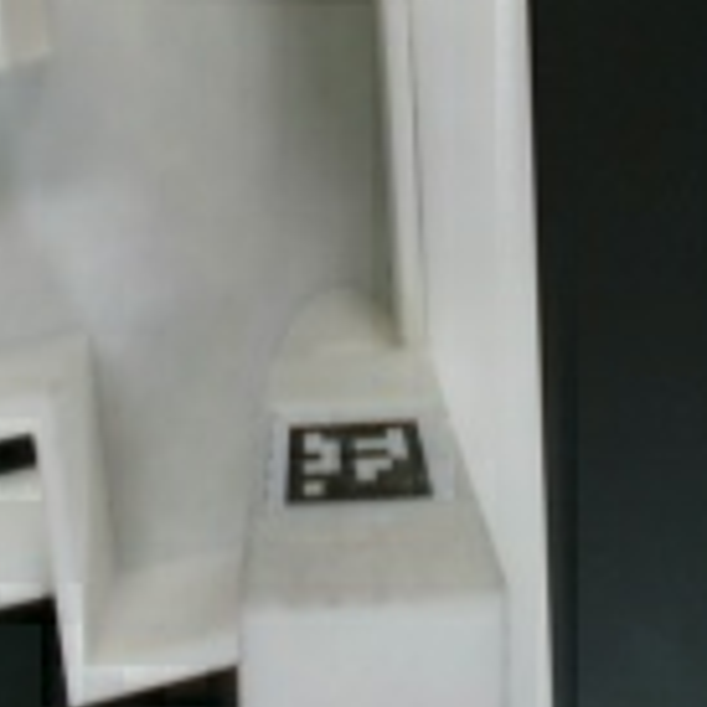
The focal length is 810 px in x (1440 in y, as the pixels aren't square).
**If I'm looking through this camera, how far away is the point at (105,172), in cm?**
16.7

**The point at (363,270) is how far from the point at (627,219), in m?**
0.058

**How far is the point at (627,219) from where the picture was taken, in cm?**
17.5

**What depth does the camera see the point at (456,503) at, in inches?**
4.2

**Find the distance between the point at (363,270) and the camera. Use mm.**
171

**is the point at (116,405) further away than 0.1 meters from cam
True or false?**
true

